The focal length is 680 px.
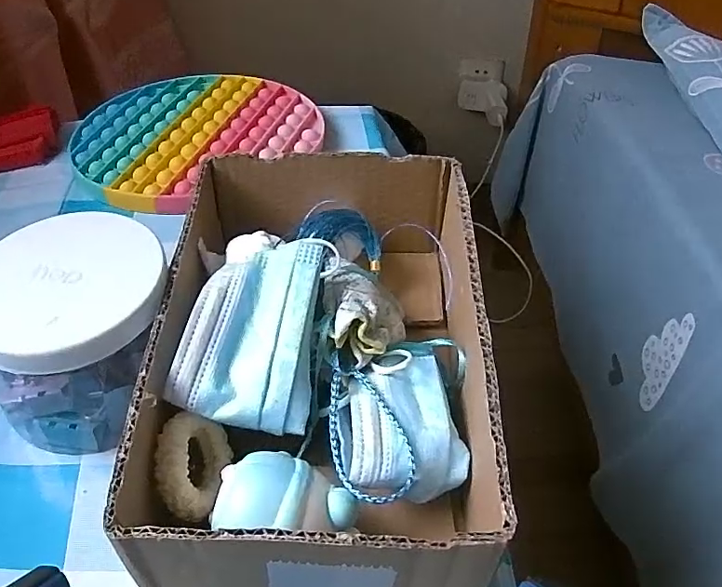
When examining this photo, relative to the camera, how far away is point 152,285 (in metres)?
0.290

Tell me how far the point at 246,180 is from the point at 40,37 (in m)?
0.471

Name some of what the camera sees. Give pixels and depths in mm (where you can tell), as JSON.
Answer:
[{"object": "beige fuzzy hair tie", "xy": [190, 463]}, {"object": "cardboard box", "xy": [319, 579], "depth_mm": 221}]

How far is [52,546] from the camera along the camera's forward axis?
0.871 feet

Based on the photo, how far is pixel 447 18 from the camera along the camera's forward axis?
1201 mm

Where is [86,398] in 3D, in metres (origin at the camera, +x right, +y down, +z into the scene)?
(-0.120, 0.044, 0.285)

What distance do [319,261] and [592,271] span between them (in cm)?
68.8

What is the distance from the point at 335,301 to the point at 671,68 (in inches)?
35.09

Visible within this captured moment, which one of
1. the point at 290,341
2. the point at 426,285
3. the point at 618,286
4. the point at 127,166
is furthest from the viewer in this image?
the point at 618,286

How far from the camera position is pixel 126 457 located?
229 mm

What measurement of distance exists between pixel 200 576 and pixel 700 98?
945 millimetres

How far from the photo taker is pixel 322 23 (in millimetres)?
1188

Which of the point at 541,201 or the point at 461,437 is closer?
the point at 461,437

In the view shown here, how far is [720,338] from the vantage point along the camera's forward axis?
2.025 ft

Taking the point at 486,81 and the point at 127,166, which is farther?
the point at 486,81

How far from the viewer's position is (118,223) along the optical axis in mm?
322

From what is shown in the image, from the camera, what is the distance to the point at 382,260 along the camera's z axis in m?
0.407

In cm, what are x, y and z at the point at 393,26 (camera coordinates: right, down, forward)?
(6.6, -49.2, 120.7)
